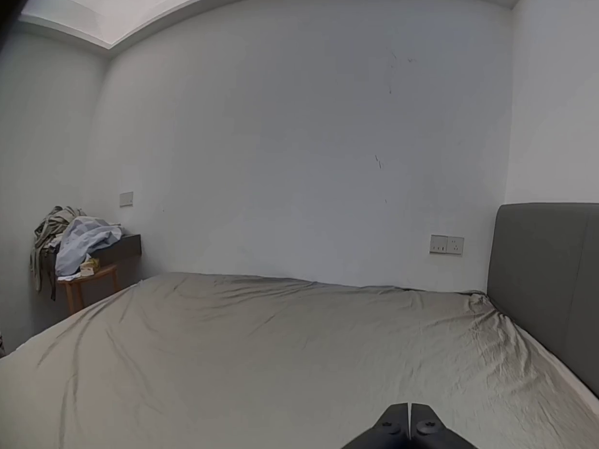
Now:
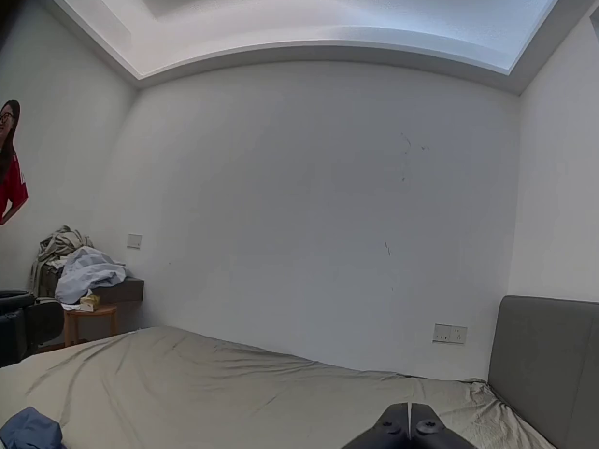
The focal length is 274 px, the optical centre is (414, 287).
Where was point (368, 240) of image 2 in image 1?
[358, 155]
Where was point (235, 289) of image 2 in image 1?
[229, 222]
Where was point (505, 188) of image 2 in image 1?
[499, 98]
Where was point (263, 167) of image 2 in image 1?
[246, 98]
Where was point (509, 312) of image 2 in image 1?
[506, 221]
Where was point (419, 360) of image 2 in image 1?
[416, 272]
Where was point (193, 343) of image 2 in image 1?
[193, 281]
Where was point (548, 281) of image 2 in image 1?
[544, 187]
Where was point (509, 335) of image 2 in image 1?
[506, 243]
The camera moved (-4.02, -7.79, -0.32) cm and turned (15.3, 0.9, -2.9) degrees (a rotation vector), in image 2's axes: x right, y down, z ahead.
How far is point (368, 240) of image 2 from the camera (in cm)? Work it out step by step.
In image 1: (358, 155)
Lens distortion: too large to triangulate
Depth ~ 137.4 cm
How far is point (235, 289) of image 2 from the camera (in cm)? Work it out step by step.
In image 1: (229, 222)
Lens distortion: too large to triangulate
Depth ~ 129.6 cm
